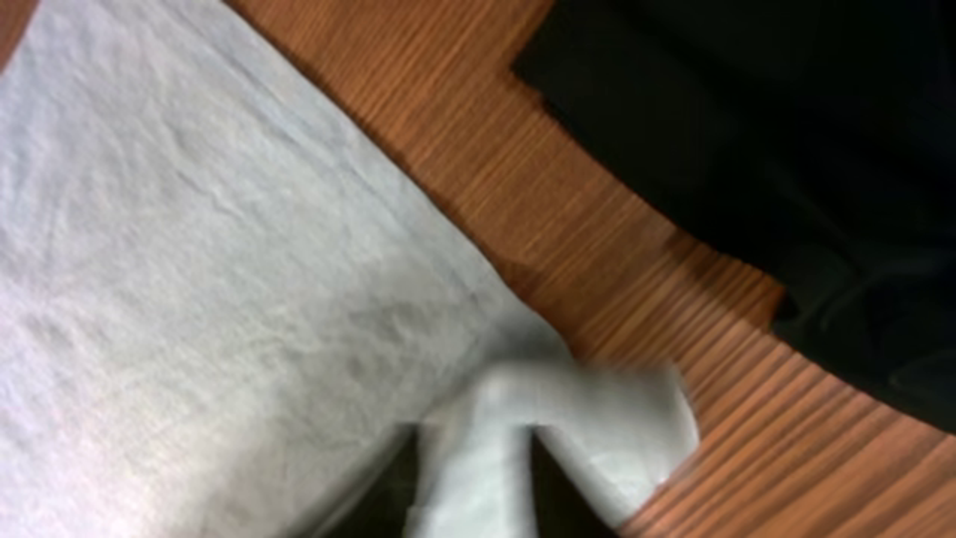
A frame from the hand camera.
The distance from the camera to the cloth near (254, 304) is 224 millimetres.
The dark garment near (762, 109) sits 159 millimetres from the gripper's fingertips.
The TCP must translate sideways to align with the cloth near (254, 304), by 102 millimetres to the left.
